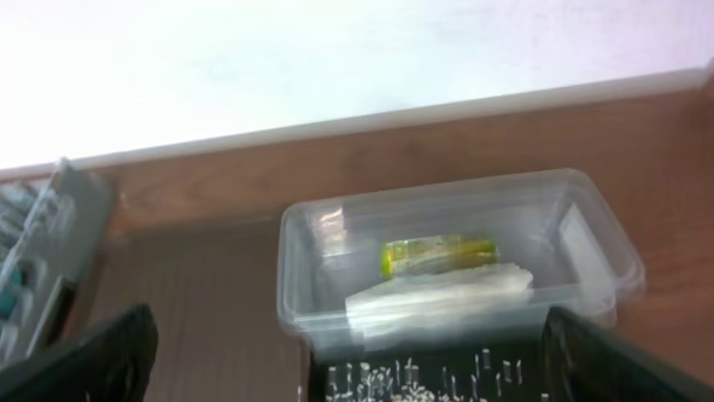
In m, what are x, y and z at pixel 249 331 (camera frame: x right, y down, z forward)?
(-0.126, 0.151, 0.451)

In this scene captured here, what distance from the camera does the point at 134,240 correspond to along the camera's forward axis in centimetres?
54.3

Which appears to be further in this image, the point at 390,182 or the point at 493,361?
the point at 390,182

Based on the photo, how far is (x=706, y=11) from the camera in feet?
1.737

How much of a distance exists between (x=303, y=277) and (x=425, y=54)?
34.6 cm

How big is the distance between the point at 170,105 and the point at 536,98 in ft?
1.833

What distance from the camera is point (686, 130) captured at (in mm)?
544

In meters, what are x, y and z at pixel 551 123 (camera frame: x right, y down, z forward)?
(0.285, -0.113, 0.579)

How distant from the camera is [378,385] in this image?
15.89 inches

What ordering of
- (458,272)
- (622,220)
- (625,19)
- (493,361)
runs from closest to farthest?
(493,361)
(458,272)
(622,220)
(625,19)

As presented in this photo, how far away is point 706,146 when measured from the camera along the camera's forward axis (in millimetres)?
525

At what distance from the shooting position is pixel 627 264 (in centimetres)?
34.3

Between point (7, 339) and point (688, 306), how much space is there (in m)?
0.721

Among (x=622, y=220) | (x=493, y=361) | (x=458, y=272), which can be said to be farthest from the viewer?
(x=622, y=220)

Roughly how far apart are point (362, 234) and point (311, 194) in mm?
109

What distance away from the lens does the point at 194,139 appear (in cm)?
63.9

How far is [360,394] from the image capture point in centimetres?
40.1

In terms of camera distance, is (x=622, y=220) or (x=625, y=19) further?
(x=625, y=19)

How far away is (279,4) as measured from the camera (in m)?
0.473

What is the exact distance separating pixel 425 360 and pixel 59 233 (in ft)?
1.568

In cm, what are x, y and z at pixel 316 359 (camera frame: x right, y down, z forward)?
(-4.4, 17.0, 42.2)

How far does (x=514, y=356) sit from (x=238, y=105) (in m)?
0.495
